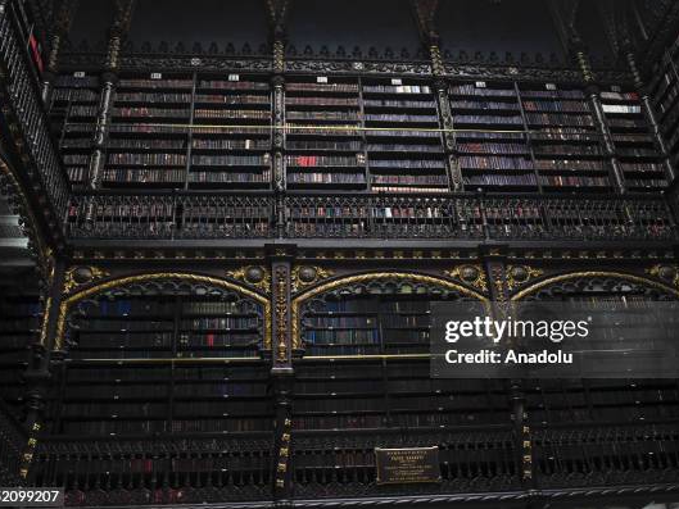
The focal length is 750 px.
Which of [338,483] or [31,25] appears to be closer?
[338,483]

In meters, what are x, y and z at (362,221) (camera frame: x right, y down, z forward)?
(0.23, -0.33, 7.32)

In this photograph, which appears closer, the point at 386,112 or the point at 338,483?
the point at 338,483

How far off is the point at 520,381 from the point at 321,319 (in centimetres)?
192

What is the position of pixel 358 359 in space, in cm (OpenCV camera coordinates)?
(17, 95, 678)

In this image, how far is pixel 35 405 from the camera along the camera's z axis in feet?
19.6

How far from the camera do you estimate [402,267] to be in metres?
6.98

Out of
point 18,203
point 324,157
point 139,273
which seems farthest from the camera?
point 324,157

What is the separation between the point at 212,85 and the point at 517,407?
15.9 ft

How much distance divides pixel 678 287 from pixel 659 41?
314 centimetres

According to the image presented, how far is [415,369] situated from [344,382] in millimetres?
657

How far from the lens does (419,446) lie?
19.9 feet

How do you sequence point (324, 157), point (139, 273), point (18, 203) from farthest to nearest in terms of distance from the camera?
point (324, 157) > point (139, 273) > point (18, 203)

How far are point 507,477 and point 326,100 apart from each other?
178 inches

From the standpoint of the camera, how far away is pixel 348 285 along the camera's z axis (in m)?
6.85

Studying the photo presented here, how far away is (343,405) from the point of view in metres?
6.69

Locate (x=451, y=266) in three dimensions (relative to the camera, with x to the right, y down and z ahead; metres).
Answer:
(1.05, 0.11, 7.05)

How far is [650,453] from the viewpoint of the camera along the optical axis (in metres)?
6.28

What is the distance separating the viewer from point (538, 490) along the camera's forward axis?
593 centimetres

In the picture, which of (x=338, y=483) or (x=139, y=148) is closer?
(x=338, y=483)

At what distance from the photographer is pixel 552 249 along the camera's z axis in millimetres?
7109

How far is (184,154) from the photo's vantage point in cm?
787

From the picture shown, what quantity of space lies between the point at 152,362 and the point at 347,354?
68.0 inches
